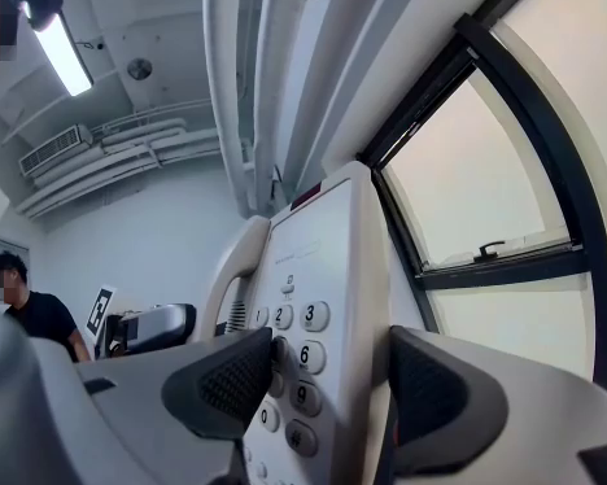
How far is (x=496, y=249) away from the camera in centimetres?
60.4

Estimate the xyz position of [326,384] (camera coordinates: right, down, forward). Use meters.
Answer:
(0.008, 0.061, 0.074)

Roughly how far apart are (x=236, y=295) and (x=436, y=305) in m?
1.264

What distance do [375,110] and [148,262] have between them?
2349 millimetres

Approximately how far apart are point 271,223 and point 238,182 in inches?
58.84

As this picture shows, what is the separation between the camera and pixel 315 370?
80 millimetres

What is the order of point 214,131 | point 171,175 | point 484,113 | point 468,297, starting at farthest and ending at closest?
point 171,175 > point 214,131 > point 468,297 > point 484,113

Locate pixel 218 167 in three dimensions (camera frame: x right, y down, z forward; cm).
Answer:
(-103.8, -88.4, 222.3)

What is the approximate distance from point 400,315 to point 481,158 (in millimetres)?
900

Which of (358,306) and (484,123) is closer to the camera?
(358,306)

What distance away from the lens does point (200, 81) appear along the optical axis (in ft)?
5.146

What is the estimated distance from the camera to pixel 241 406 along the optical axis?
0.231ft

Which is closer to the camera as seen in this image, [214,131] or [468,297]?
[468,297]

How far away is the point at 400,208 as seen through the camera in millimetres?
1090

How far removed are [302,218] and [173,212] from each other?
235.4cm

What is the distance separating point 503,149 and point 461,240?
0.467 metres

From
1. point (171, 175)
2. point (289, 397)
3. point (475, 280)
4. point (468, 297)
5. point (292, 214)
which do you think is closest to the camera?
point (289, 397)

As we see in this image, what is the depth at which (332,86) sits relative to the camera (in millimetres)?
810

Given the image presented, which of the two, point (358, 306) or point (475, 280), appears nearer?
point (358, 306)

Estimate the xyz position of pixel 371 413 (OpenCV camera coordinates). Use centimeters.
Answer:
(2.7, 7.4, 6.6)

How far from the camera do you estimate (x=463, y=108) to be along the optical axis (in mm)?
536

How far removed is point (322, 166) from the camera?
117.8cm

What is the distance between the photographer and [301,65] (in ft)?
2.287
